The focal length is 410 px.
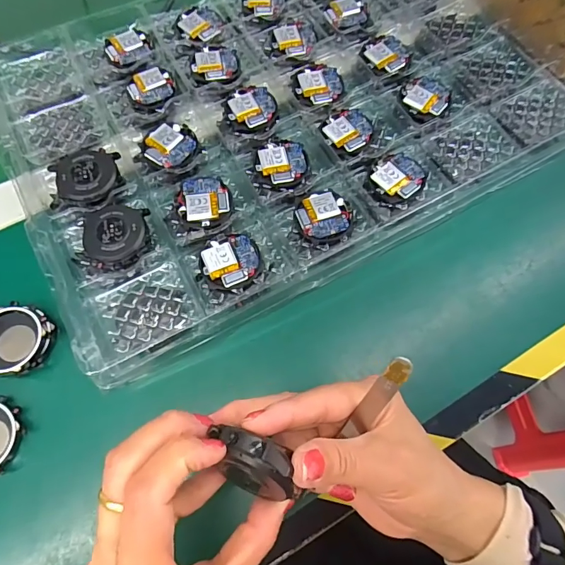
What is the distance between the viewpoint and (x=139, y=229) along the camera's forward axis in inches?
11.45

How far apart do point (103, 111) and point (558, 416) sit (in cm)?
118.0

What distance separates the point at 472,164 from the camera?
32.5 centimetres

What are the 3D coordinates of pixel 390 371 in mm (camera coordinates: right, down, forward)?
(47, 39, 180)

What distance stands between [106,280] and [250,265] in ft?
0.333

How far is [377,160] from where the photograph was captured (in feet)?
1.051

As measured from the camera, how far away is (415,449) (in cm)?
20.0

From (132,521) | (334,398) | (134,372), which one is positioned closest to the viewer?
(132,521)

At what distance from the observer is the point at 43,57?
35.9 centimetres

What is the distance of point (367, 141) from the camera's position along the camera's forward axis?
330 mm

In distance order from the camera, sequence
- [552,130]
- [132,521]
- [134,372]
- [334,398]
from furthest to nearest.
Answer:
1. [552,130]
2. [134,372]
3. [334,398]
4. [132,521]

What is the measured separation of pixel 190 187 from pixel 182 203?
13mm

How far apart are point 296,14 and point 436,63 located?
13.6 centimetres

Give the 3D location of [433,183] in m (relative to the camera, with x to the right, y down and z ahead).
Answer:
(0.116, -0.076, 0.317)

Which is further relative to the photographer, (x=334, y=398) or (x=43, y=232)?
(x=43, y=232)

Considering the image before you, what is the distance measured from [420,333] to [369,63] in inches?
9.32

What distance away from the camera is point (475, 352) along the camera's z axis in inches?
11.46

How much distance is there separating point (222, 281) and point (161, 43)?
0.236 metres

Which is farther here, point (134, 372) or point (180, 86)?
point (180, 86)

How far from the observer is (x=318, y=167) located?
0.328 meters

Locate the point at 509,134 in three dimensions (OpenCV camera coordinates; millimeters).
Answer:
(182, -119, 332)

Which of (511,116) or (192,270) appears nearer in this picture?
(192,270)

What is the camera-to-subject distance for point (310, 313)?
30.8 centimetres
